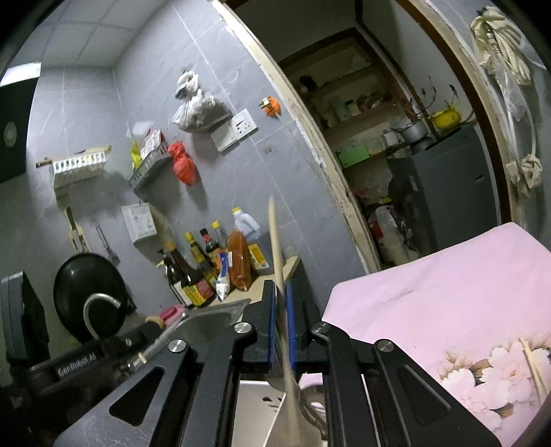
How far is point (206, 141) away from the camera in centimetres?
72.8

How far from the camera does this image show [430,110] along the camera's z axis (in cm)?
104.7

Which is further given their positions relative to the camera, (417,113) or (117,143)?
(417,113)

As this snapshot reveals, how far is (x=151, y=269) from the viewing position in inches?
30.86

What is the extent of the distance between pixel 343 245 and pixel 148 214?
0.790 meters

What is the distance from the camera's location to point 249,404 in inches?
5.96

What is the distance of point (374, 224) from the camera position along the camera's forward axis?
1.482 metres

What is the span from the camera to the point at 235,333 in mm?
75

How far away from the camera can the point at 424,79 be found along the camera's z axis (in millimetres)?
886

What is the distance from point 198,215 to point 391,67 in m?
1.901

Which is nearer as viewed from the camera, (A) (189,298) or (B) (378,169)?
(A) (189,298)

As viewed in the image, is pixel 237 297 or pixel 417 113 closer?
pixel 237 297

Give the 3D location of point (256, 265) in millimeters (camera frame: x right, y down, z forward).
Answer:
(-73, 115, 727)

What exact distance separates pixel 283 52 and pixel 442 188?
5.959 ft

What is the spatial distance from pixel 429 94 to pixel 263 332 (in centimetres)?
153.3

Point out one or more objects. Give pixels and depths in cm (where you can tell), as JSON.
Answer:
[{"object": "pink cloth", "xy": [447, 295], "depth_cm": 23.8}, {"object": "wooden chopstick", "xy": [276, 241]}]

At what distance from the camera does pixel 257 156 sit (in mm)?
691

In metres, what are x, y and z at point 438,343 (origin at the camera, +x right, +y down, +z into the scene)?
(0.207, 0.142, 0.182)
